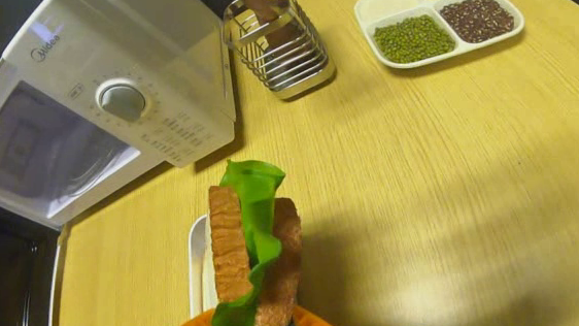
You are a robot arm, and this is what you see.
Input: What's the depth to the small white plate at (199,258)?
Output: About 26.8cm
Input: What distance is the spot at (133,191) from the camera at?
Output: About 42.2cm
Input: At what distance from the camera does the microwave at (162,53) appear?
Output: About 26.5cm
Input: depth from camera for the spot at (0,93)
Output: About 22.4cm
Input: Measure the small white plate at (199,258) to the spot at (504,194), straight line.
Output: About 24.9cm
